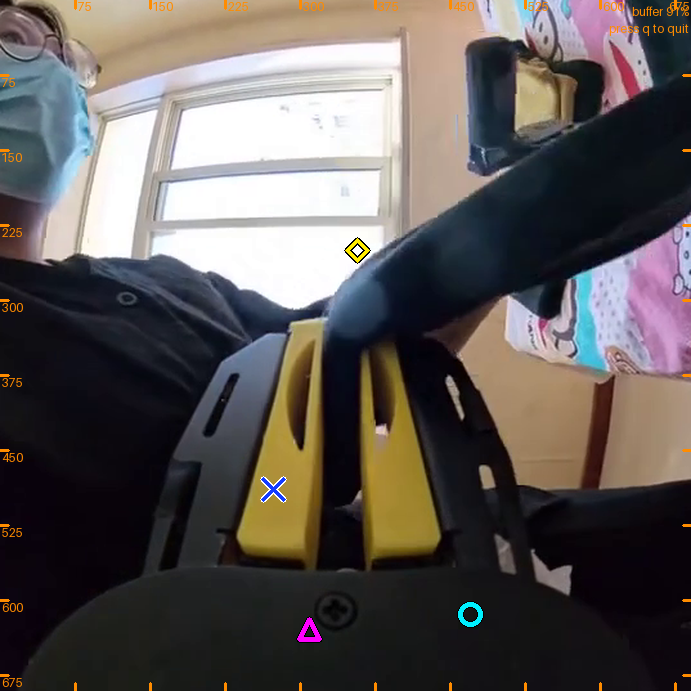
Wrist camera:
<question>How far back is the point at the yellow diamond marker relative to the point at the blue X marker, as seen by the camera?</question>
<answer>163.1 cm.</answer>
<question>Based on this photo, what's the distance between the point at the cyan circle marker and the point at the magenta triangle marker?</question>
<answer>2.4 cm.</answer>
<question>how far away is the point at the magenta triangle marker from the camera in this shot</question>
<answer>4.3 cm.</answer>
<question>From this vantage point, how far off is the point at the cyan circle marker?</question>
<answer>4.4 cm.</answer>
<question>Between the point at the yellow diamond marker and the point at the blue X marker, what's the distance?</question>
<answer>170.5 cm.</answer>
